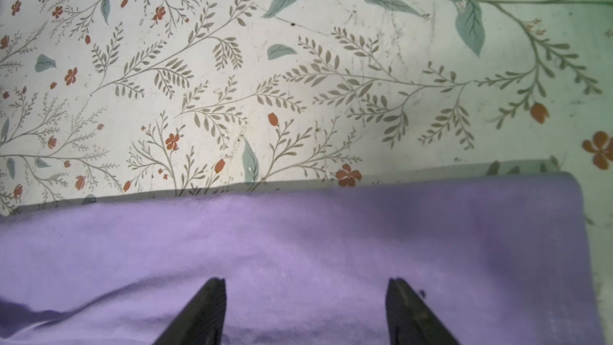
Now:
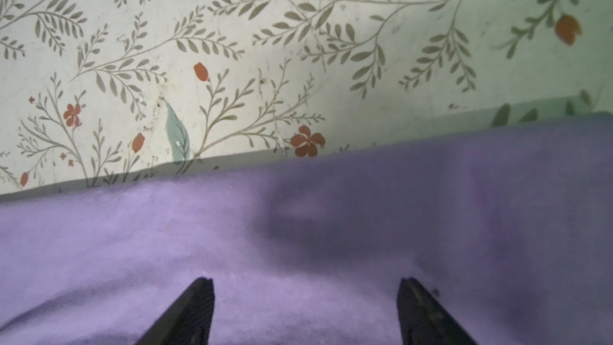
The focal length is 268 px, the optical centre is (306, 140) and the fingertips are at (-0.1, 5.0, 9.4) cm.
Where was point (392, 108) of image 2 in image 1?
[412, 156]
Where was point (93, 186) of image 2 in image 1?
[181, 195]
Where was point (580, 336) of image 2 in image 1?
[553, 339]
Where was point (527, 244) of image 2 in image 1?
[512, 264]
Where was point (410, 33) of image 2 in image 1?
[426, 106]
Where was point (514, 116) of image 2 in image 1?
[502, 169]
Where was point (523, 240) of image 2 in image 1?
[509, 262]
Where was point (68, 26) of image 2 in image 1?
[179, 79]
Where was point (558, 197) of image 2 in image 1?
[533, 230]
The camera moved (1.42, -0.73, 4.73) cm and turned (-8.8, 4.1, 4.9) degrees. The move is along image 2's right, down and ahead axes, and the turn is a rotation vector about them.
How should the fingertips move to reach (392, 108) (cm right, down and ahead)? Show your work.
Same point in image 1: (412, 156)
Lens distortion: small
With the camera's turn undone = (412, 156) rotated by (8.8, -4.1, -4.9) degrees = (390, 107)
Disparity in x = 390 - 392 = -2 px, too small to triangulate
Estimated depth: about 11.4 cm
Right of the camera = (x - centre x) * depth / focal length = (392 - 306) * 11.4 / 268 = 3.7 cm
Down from the camera = (y - centre y) * depth / focal length = (108 - 140) * 11.4 / 268 = -1.4 cm
Offset = (right, down, depth) - fingertips = (3.7, -1.4, 11.4) - (-0.1, 5.0, 9.4) = (3.8, -6.4, 2.0) cm
Between the fingers? no
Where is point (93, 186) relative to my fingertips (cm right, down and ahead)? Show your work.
Same point in image 1: (181, 195)
Lens distortion: small
With the camera's turn undone = (181, 195) rotated by (8.8, -4.1, -4.9) degrees = (164, 166)
Disparity in x = 164 - 93 = 71 px
Pixels from centre = 164 - 306 = -142 px
Depth = (focal length * move right - pixels from centre * move ahead) / disparity = (268 * 1.42 - (-142) * 4.73) / 71 = (380.56 - (-671.66)) / 71 = 1052.22 / 71 = 14.8 cm
Right of the camera: about -11.7 cm
Down from the camera: about 2.4 cm
Offset = (right, down, depth) - fingertips = (-11.7, 2.4, 14.8) - (-0.1, 5.0, 9.4) = (-11.6, -2.6, 5.4) cm
Between the fingers? no
